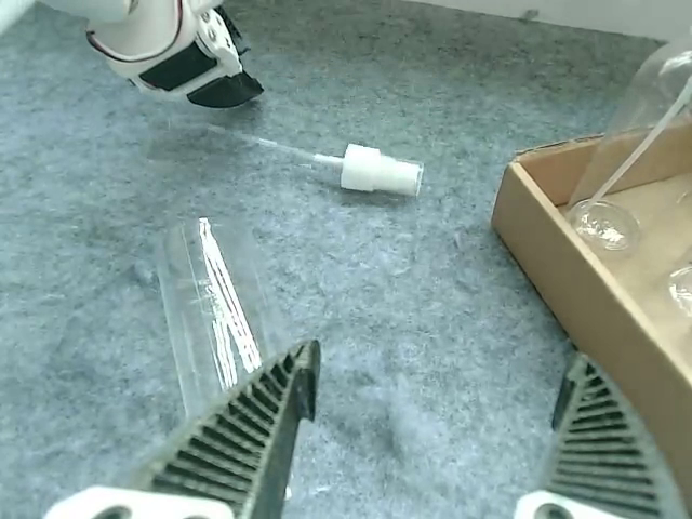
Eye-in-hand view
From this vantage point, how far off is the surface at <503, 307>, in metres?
0.221 m

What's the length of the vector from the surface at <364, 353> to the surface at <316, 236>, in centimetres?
6.8 cm

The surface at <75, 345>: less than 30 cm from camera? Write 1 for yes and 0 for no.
1

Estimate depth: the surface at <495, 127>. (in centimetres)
30.4 cm

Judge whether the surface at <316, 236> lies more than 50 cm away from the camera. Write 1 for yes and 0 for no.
0

